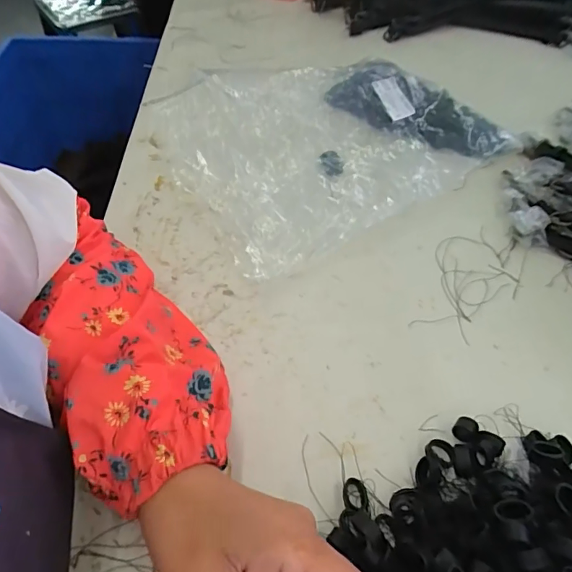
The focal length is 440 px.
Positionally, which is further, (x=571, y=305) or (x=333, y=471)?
(x=571, y=305)

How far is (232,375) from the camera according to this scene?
34.7 cm

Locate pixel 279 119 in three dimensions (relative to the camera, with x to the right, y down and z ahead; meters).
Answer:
(-0.007, -0.167, 0.445)

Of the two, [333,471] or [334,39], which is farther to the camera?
[334,39]

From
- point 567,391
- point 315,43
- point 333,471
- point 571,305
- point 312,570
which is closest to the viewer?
point 312,570

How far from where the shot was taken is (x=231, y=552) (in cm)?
20.3

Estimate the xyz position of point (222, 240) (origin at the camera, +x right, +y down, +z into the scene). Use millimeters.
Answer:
(-61, -44, 425)

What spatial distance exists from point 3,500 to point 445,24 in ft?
2.508

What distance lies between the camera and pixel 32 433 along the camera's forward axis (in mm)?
217

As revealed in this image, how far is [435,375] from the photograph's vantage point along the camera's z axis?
0.353m

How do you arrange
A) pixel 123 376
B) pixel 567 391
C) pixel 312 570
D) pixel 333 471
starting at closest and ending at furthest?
1. pixel 312 570
2. pixel 123 376
3. pixel 333 471
4. pixel 567 391

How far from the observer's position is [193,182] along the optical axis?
0.452m

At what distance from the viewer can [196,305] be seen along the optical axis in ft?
1.258

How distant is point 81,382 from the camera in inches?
9.86

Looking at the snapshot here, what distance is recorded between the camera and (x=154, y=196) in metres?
0.456

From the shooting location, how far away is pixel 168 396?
0.254m

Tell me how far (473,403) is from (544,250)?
0.185 m

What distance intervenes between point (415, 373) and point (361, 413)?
0.058 meters

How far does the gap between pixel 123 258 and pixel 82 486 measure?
15.6 centimetres

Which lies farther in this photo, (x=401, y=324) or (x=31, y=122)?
(x=31, y=122)

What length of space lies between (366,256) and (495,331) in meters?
0.128

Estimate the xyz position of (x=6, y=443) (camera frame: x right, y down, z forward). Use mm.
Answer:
(-125, 71, 199)

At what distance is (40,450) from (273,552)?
4.89 inches
